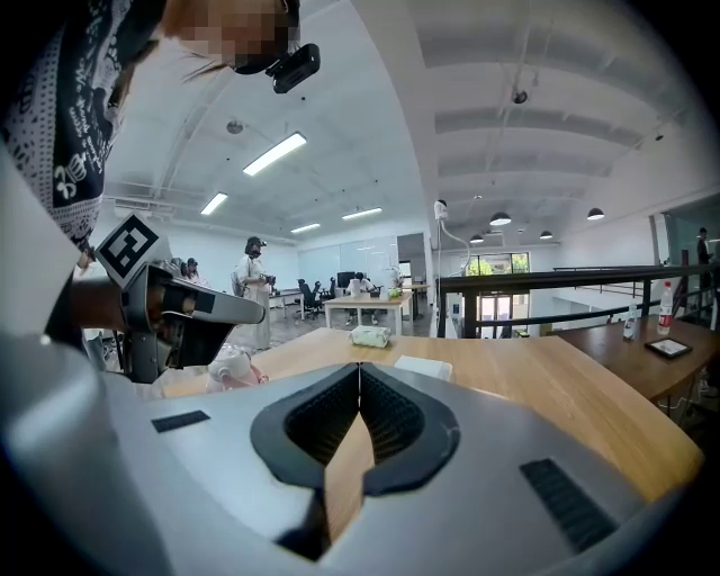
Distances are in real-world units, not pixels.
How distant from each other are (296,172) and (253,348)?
12.706 ft

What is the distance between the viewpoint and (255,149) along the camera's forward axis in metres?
2.457

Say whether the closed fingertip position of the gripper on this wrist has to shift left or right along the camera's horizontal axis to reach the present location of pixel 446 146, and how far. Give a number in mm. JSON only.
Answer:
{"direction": "right", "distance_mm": 1681}

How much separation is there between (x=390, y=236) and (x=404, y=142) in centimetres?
281.6

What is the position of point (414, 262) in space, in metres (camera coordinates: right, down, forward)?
(1.664, -0.634, 5.105)

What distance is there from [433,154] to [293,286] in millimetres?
5460

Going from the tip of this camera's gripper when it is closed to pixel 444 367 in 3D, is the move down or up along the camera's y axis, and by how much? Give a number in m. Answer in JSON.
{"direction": "down", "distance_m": 0.138}

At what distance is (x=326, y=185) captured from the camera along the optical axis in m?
4.271

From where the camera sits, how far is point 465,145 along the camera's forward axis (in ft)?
8.144

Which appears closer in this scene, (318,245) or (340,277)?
(340,277)

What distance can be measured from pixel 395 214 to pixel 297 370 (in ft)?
17.860

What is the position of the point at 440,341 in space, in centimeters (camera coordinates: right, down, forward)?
(33.6, 24.5, 66.0)

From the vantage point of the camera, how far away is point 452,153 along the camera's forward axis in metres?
2.759

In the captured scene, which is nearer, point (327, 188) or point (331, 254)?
point (327, 188)

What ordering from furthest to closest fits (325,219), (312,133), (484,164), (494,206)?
(325,219)
(494,206)
(484,164)
(312,133)

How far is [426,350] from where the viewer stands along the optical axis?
0.593 meters

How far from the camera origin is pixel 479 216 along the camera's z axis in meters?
4.805

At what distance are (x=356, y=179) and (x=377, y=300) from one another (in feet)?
12.178

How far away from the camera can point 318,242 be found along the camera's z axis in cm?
598.0

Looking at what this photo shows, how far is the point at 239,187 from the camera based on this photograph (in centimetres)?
354.3

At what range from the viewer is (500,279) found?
2.239 ft

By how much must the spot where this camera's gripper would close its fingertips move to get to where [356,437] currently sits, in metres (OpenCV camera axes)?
(-0.001, 0.232, 0.146)

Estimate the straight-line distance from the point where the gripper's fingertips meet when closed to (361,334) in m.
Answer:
0.604

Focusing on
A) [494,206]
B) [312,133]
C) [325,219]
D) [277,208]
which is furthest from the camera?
[325,219]

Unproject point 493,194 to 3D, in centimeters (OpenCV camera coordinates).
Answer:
(374.0, -251.6, 377.2)

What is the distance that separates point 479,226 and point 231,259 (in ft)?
26.073

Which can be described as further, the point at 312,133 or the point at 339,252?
the point at 339,252
